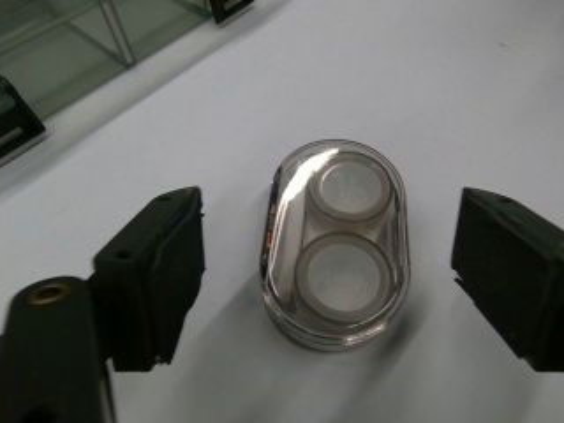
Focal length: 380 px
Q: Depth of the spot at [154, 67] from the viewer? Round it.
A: It's roughly 7 inches from the lens.
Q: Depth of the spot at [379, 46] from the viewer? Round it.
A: It's roughly 7 inches from the lens.
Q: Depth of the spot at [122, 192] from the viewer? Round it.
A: It's roughly 5 inches from the lens.
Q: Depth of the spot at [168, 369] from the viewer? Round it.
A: It's roughly 4 inches from the lens.
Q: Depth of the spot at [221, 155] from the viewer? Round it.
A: It's roughly 6 inches from the lens.
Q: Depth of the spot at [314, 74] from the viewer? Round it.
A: It's roughly 7 inches from the lens.
